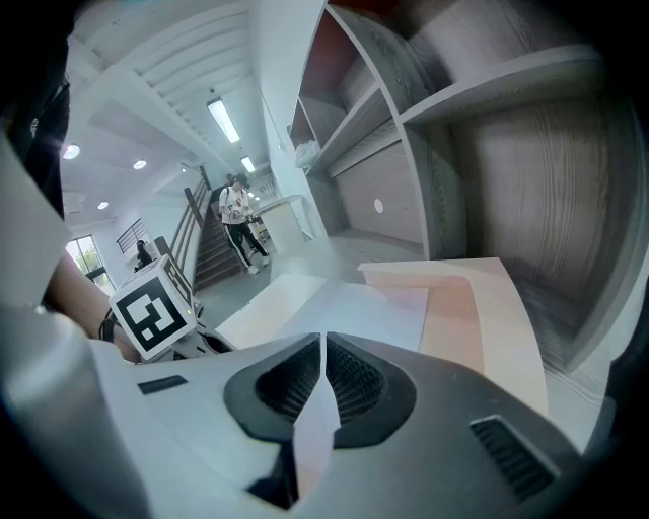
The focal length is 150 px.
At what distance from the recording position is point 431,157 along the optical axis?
0.17m

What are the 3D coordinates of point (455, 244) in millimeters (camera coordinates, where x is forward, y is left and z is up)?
(234, -254, 27)

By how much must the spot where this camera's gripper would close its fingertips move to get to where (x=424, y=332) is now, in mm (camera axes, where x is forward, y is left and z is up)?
(69, -149, -50)

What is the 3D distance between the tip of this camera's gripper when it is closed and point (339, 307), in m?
0.19

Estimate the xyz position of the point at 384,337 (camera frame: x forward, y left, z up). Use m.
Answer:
(0.198, -0.091, -0.114)

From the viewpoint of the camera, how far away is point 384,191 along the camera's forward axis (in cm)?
43.6

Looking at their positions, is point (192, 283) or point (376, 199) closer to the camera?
point (376, 199)

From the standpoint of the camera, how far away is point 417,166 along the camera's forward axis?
0.17 meters

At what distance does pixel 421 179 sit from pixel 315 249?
54.0cm

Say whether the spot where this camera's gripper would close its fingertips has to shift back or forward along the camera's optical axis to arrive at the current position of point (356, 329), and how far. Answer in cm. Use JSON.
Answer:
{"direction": "forward", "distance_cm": 12.2}

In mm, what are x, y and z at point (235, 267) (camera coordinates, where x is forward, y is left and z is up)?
(2690, 1667, -155)

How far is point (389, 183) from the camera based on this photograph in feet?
1.31

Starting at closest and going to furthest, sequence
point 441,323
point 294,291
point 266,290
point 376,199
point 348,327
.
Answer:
point 441,323
point 348,327
point 294,291
point 266,290
point 376,199

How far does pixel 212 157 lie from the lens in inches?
98.95

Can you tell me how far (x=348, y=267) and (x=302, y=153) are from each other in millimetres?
472

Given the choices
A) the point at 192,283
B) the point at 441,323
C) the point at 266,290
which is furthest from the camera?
the point at 192,283

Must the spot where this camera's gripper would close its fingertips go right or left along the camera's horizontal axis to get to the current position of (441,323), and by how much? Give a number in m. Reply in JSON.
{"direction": "right", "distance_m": 0.177}

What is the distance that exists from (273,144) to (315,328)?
2.65 meters

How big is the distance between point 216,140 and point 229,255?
238.3 cm

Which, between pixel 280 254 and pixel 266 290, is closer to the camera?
pixel 266 290

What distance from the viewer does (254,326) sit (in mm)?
305

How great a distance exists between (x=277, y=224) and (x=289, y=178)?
41.79 inches

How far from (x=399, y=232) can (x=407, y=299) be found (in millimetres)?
292

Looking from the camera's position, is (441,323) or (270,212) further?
(270,212)

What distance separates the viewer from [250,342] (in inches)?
10.42

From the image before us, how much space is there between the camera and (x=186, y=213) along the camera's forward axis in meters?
3.21

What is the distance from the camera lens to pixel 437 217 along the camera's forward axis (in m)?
0.20
